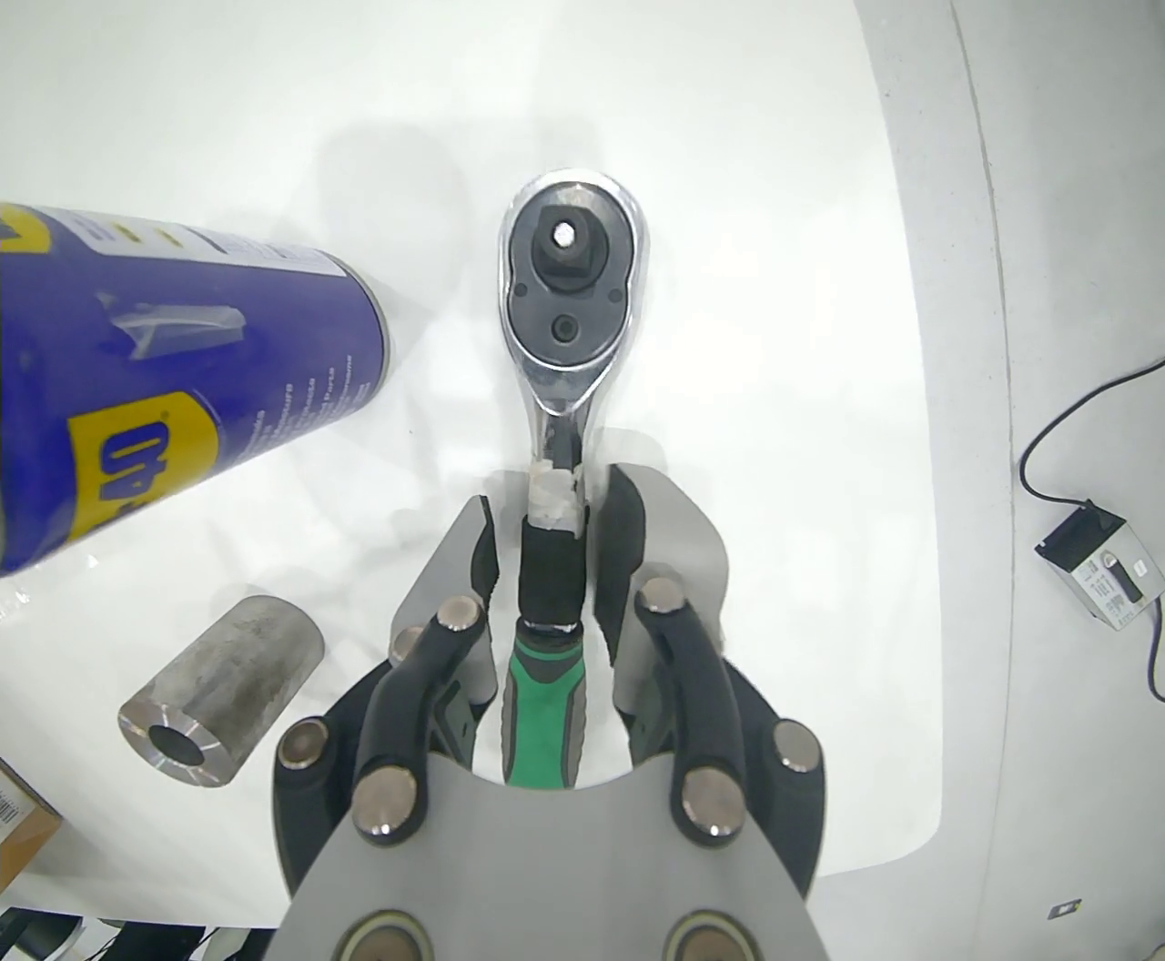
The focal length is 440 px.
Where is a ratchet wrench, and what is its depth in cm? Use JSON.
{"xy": [569, 299], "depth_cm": 8.8}
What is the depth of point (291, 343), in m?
0.08
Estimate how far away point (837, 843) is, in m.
0.20
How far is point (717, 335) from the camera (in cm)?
11.1
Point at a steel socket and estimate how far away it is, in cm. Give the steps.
Position in the image: (220, 691)
Endpoints: (186, 648), (268, 729)
Size in the image = √((268 - 186)² + (729 - 648)²) = 115 px
Physical size ≈ 3.6 cm
Distance from the camera = focal length × physical size / size in the image = 440 × 3.6 / 115 = 13.8 cm
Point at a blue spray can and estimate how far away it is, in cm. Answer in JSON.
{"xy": [174, 384], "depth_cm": 5.8}
